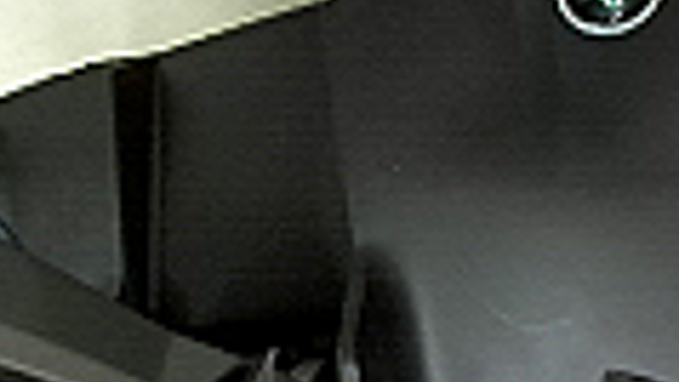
The point at 499,37 is at a depth of 29.5 cm.
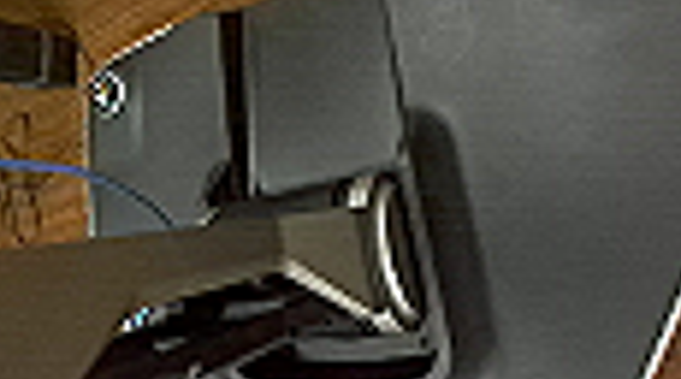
The point at 198,340 is at a depth of 25.0 cm.
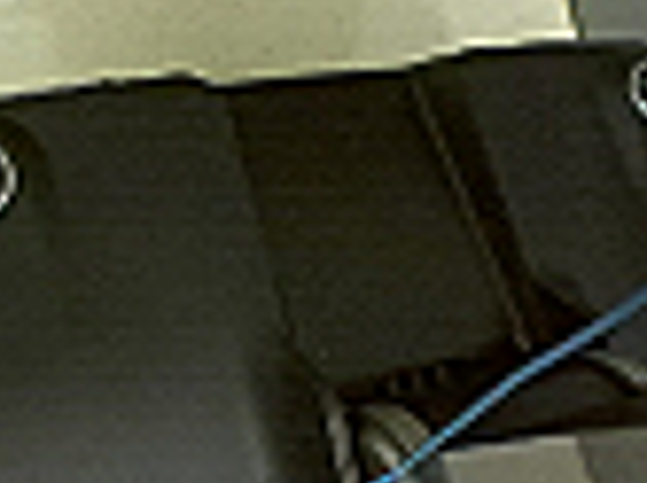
The point at 533,74 is at a depth of 58.5 cm.
